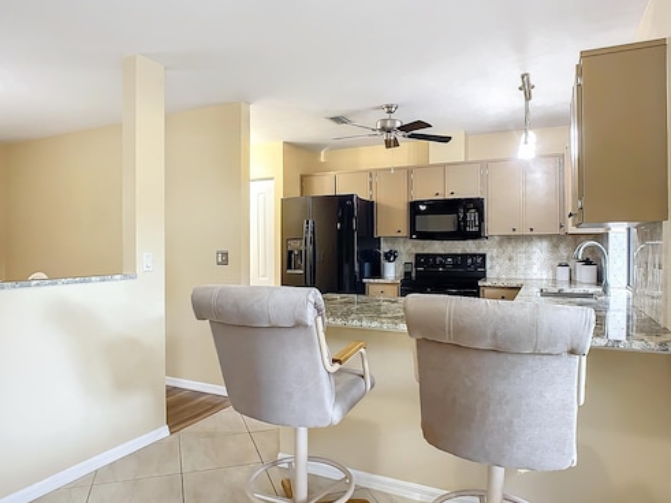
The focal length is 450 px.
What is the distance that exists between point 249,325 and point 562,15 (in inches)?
90.8

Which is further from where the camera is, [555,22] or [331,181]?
[331,181]

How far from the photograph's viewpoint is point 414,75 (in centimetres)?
324

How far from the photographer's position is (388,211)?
520cm

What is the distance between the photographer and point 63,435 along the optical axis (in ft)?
7.73

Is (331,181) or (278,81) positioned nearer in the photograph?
(278,81)

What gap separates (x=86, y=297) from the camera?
2.48 m

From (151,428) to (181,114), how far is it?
2.65 metres

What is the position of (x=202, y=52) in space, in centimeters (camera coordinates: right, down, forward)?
(-84, -126, 279)

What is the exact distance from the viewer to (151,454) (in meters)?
2.68

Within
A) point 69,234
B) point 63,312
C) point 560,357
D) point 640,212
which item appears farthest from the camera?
point 69,234

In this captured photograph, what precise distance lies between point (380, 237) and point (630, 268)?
107 inches

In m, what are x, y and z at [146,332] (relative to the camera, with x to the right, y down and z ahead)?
(-1.22, 0.52, 2.87)

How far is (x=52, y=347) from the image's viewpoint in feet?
7.60

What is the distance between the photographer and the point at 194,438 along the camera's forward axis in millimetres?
2928

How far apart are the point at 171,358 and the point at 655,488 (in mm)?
3543

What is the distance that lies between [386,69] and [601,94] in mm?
1554

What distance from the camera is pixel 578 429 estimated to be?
1871 mm

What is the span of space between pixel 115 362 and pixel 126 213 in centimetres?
92

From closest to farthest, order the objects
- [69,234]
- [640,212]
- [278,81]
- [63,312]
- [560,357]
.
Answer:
[560,357], [640,212], [63,312], [278,81], [69,234]

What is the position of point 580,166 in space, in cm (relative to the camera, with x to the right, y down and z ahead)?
(111, -39, 208)

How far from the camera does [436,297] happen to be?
1391 millimetres
